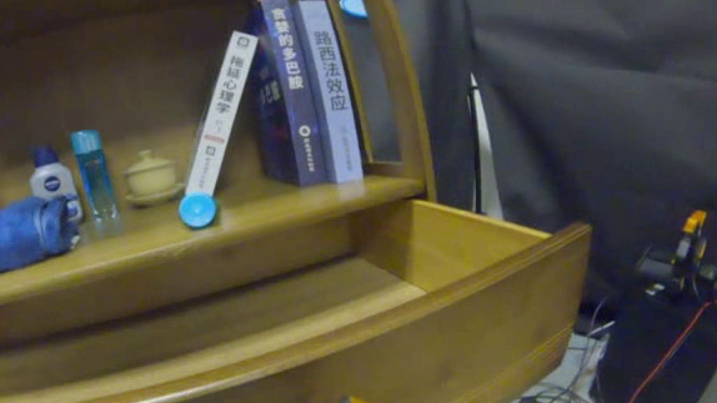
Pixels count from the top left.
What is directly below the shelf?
An open wooden drawer.
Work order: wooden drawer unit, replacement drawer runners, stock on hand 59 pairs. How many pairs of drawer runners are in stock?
There are 59 pairs of drawer runners in stock.
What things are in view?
A wooden shelf with books, two bottles, a lidded cup on a saucer, a round blue object and some blue cloth, plus an open drawer, dark sheeting and some cables.
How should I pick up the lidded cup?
Keep it upright and lift it gently from below the rim, since the lid may be loose and could fall off.
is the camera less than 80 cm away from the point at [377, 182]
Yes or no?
yes
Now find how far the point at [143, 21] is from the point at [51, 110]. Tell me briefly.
Roughly 22.6 cm.
